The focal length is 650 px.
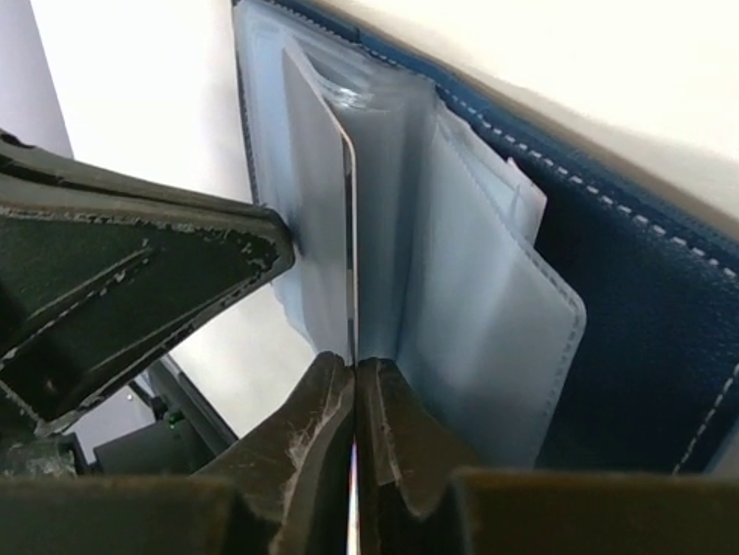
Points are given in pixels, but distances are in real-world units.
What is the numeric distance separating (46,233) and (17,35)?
1.645ft

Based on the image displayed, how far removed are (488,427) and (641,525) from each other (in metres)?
0.099

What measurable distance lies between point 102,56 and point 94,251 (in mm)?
251

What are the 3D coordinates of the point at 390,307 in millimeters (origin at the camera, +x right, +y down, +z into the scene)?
(5, 7, 151)

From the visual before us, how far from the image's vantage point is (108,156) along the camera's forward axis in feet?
1.435

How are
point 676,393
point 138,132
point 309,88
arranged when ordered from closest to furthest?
point 676,393
point 309,88
point 138,132

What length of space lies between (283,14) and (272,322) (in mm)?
132

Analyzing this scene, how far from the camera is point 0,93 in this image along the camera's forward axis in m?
0.565

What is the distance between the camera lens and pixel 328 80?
151mm

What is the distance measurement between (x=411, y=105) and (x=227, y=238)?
65mm

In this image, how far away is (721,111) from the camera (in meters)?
0.087

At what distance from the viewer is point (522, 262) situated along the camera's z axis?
11.2cm

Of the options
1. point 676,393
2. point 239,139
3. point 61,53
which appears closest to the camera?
point 676,393

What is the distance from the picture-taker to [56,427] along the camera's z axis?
171 mm

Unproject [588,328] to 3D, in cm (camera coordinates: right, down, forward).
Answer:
(3.8, 0.9, 11.2)

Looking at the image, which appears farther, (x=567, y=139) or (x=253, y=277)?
(x=253, y=277)

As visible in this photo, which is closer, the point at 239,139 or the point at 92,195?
the point at 92,195

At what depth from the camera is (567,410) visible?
122 millimetres

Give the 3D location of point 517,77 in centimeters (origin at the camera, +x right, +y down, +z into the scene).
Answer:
(2.6, -3.5, 11.5)

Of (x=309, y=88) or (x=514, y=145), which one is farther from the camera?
(x=309, y=88)

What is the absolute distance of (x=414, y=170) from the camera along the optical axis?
0.137 m

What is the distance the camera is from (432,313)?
0.140 m

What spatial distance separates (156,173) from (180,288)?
0.626 feet
